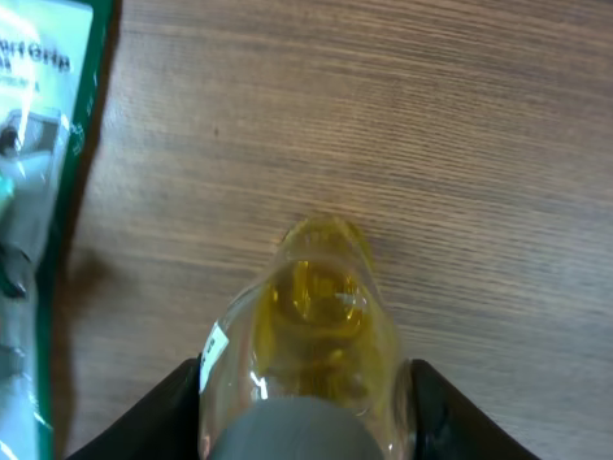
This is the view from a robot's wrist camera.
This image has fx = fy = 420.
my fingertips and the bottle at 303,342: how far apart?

From the fingertips, the distance to the bottle at 303,342 comes to 0.021m.

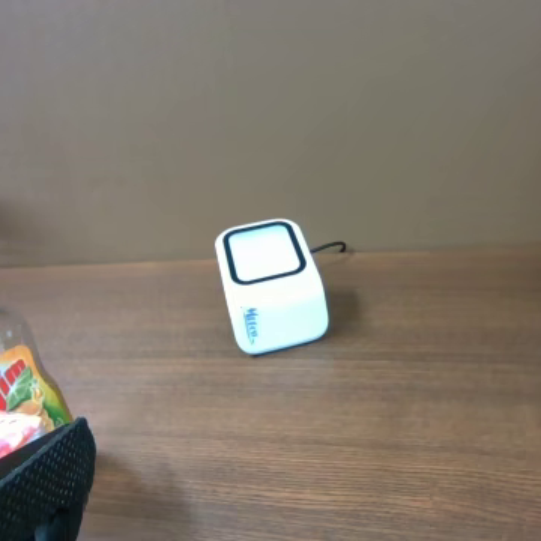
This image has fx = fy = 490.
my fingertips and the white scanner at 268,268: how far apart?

From the fingertips, the distance to the white scanner at 268,268 comes to 0.374m.

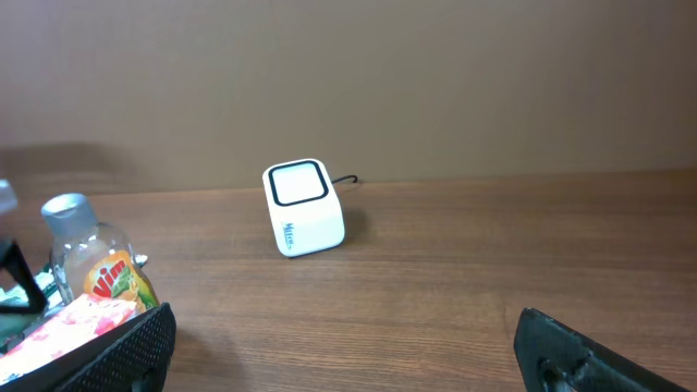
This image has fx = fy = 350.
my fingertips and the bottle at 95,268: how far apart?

From the fingertips, the distance to the bottle at 95,268 comes to 0.279m.

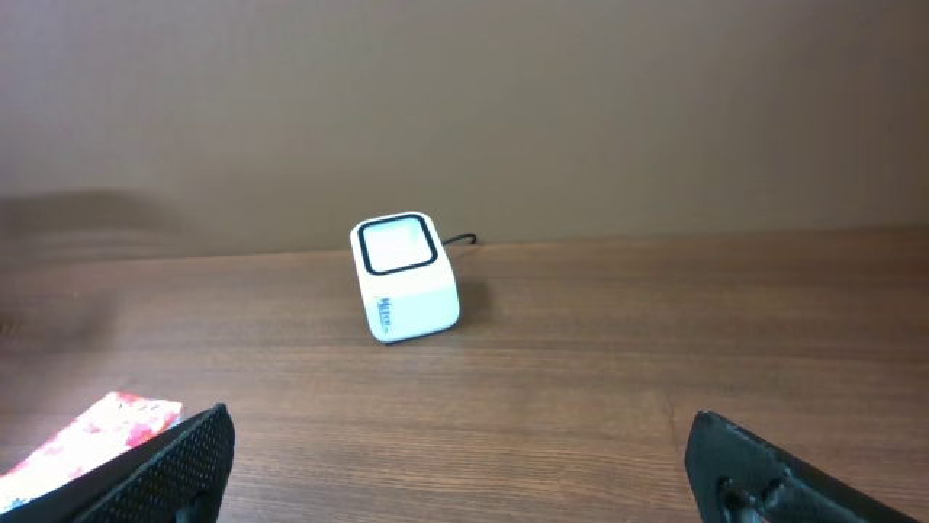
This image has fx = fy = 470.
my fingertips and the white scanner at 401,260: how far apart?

From the fingertips, the distance to the white scanner at 401,260 comes to 0.372m.

